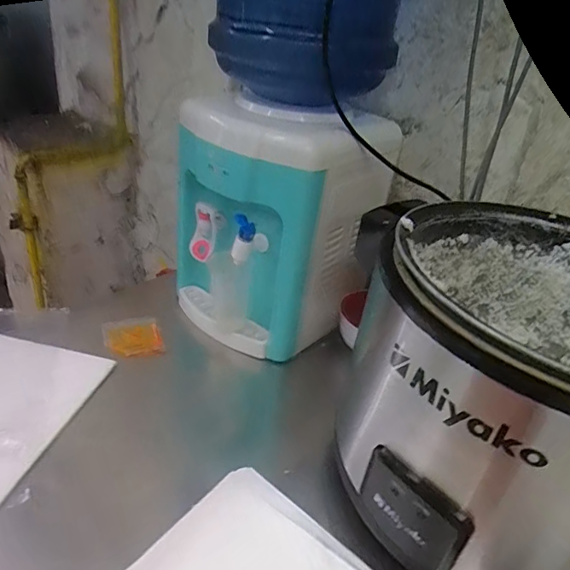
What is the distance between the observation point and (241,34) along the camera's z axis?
0.672m

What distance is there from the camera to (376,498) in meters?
0.476

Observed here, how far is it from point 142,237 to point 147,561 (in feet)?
3.483

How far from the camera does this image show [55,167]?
1.269 meters

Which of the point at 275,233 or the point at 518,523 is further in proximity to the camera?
the point at 275,233

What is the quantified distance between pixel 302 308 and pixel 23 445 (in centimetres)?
41.9

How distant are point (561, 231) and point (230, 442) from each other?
597 mm

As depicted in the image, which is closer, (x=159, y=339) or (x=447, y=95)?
(x=447, y=95)

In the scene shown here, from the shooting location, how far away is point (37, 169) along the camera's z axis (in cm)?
118.3

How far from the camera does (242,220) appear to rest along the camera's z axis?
667 millimetres

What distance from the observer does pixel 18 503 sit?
523mm

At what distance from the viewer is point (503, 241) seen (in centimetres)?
62.8

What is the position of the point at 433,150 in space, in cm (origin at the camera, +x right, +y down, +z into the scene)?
(24.1, -21.7, 76.8)

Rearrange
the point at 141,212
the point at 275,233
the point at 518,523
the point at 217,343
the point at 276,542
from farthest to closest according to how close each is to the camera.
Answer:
1. the point at 141,212
2. the point at 217,343
3. the point at 275,233
4. the point at 276,542
5. the point at 518,523

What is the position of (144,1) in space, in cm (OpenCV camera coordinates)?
(-33.0, -66.7, 111.8)

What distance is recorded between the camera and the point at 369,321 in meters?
0.531

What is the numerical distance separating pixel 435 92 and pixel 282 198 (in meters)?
0.329

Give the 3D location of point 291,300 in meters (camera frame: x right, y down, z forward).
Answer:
(0.010, 0.025, 0.753)

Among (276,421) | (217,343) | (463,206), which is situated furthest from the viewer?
(276,421)

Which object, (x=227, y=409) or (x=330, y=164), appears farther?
(x=227, y=409)

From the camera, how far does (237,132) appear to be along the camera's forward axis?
2.632 ft

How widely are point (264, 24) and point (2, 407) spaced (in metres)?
0.613

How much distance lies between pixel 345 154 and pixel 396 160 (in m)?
0.197
